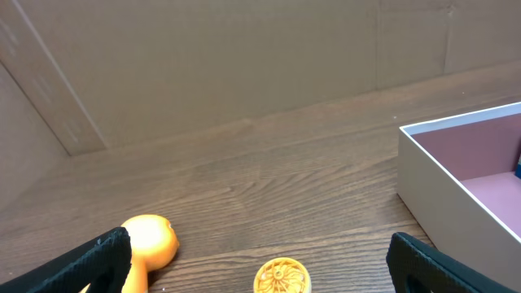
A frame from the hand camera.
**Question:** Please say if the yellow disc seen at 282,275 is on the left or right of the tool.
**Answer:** Looks like right.

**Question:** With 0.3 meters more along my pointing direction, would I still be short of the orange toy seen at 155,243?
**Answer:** No

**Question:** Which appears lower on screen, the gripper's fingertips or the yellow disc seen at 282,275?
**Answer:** In the photo, the yellow disc seen at 282,275 appears lower than the gripper's fingertips.

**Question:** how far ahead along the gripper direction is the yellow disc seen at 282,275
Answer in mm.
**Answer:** 91 millimeters along the approach axis.

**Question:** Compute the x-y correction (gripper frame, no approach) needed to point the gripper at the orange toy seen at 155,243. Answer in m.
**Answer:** Go 0.113 meters to the left and 0.143 meters down.

